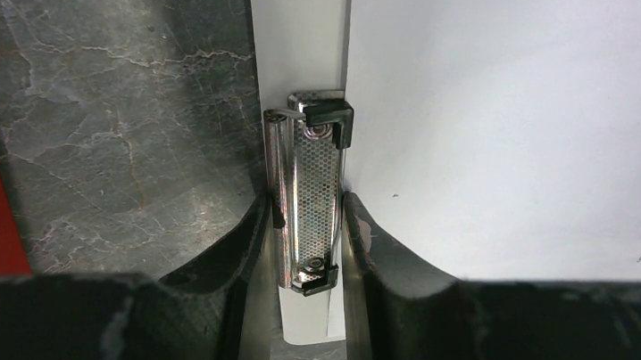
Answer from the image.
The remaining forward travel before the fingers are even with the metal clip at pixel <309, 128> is 0.6cm.
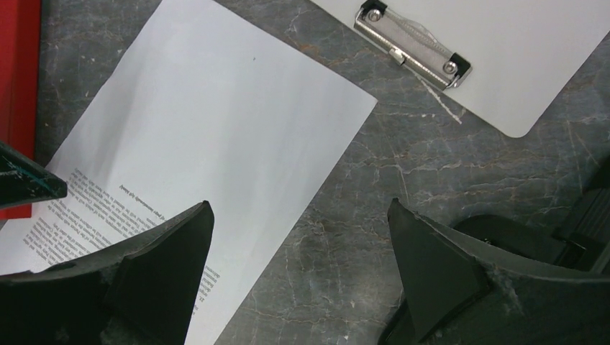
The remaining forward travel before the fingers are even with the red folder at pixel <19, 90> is 14.1cm.
